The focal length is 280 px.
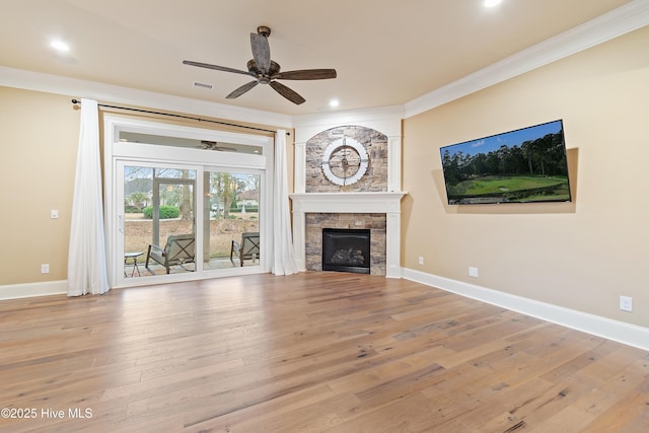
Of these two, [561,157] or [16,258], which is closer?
[561,157]

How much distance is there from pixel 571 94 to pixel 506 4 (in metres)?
1.25

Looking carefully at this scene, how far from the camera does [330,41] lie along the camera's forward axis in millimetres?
3143

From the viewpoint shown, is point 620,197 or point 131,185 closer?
point 620,197

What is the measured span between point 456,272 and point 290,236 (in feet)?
9.84

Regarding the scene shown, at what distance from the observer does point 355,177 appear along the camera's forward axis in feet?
17.8

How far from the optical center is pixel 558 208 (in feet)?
10.2

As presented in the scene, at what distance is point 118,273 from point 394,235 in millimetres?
4633

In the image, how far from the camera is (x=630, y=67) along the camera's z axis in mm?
2619

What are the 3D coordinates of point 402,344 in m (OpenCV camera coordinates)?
(0.72, 1.18, 2.61)

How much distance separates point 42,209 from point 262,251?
329 centimetres

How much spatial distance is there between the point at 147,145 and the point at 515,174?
17.7ft

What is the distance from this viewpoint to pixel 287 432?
1566mm

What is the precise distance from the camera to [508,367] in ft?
7.33

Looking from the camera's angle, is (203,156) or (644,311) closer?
(644,311)

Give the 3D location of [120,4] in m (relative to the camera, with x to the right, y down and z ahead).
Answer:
(-1.86, -1.92, 2.57)

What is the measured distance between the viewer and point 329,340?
270cm

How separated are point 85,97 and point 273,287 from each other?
3.96 metres

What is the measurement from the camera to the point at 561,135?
2889 mm

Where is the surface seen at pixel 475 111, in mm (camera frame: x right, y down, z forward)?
(2121, -1485, 3988)

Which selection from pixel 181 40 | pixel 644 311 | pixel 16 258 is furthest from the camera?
pixel 16 258

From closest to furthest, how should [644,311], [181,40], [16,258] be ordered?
1. [644,311]
2. [181,40]
3. [16,258]

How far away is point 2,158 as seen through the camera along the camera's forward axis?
3.80 m
